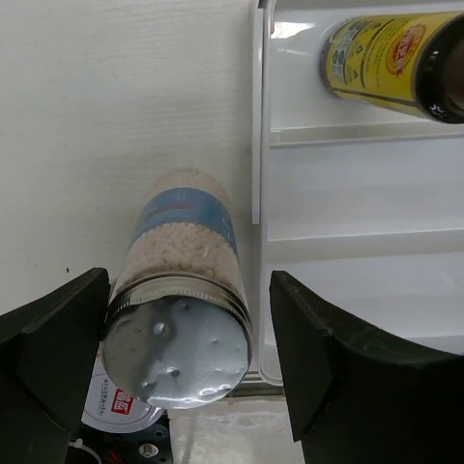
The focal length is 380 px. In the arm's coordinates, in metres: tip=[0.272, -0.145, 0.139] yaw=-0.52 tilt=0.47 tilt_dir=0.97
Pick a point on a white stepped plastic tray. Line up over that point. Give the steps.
White stepped plastic tray: at (386, 208)
Where the gripper would land: (187, 278)
Error right in the image ≈ 0.139 m
Error up in the image ≈ -0.016 m, after correcting for the viewing angle (in raw pixels, the point is above the landing spot)
Image right, in the arm's axes = (cos(yaw), sin(yaw)) = (cos(-0.52), sin(-0.52)) = (0.868, -0.497)
Image up, in the arm's axes = (-sin(yaw), cos(yaw)) = (0.497, 0.868)
Move = error right × image right + error up × image up = 0.139 × (0.868, -0.497) + (-0.016) × (0.497, 0.868) = (0.113, -0.083) m
New position = tip + move = (0.272, -0.145) + (0.113, -0.083) = (0.385, -0.228) m
Length of the move = √(0.113² + (-0.083)²) = 0.140 m
Already lined up (within 0.02 m)? 0.140 ≥ 0.02, so no
